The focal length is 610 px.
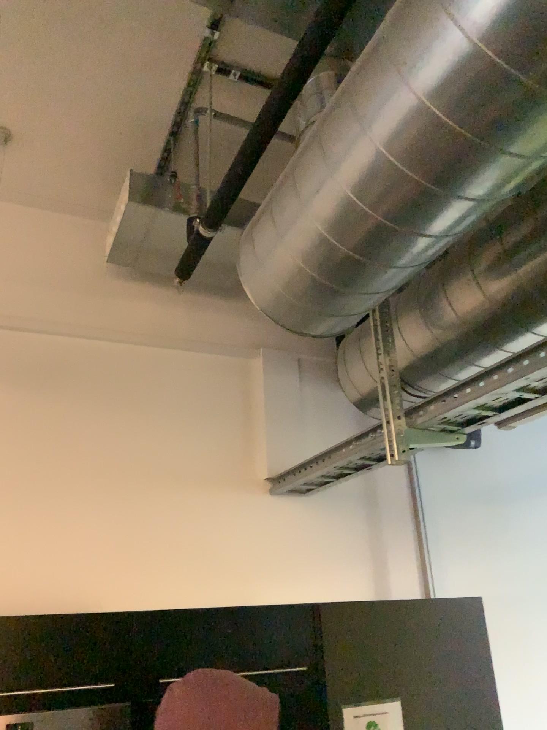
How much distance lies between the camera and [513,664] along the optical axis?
2900 millimetres

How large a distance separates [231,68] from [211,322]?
116 centimetres

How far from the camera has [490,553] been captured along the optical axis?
119 inches

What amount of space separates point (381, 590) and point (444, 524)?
0.51 meters

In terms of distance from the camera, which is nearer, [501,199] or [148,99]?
[501,199]

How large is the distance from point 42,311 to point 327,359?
1.35 m

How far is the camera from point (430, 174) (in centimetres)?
106

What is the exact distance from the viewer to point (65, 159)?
2418 mm

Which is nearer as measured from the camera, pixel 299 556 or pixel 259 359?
pixel 299 556

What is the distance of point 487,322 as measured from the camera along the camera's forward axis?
1.73 meters

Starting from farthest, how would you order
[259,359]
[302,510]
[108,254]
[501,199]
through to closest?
[259,359], [302,510], [108,254], [501,199]

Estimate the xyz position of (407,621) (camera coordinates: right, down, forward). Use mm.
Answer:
(453, 886, 2043)

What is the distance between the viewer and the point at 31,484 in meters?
2.28

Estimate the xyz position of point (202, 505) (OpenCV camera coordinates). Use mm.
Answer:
(-291, 612, 2529)

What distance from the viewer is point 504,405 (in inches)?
65.3

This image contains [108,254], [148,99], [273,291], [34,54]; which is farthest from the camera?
[108,254]

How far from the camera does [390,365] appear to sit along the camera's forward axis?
205 cm

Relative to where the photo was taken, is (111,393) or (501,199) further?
(111,393)

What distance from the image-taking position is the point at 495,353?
1.79 m

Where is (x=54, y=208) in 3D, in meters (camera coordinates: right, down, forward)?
(-0.97, -0.66, 2.70)

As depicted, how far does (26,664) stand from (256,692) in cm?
67

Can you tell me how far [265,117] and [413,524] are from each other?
6.76 feet

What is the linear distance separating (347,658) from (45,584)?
1.08m
